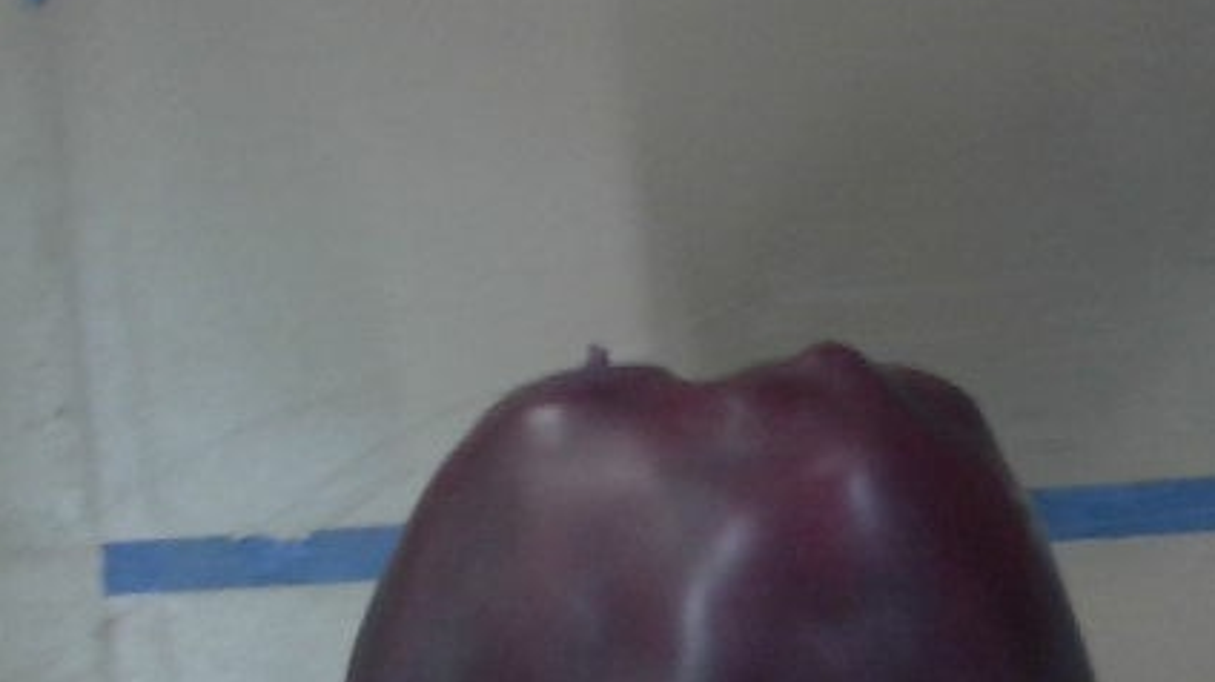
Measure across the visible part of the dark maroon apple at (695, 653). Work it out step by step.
True size: about 7.9 cm
Edges: (352, 657), (1080, 650)
Size in the image = sqrt((1080 - 352)^2 + (657 - 650)^2) = 728 px
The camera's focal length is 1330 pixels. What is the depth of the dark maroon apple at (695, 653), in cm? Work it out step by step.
Depth = focal length * true size / size in the image = 1330 * 7.9 / 728 = 14.4 cm
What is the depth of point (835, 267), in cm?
23.0
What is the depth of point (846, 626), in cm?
13.2
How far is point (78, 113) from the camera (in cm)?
22.9
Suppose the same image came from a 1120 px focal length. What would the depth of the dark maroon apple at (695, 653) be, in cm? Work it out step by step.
Depth = focal length * true size / size in the image = 1120 * 7.9 / 728 = 12.2 cm
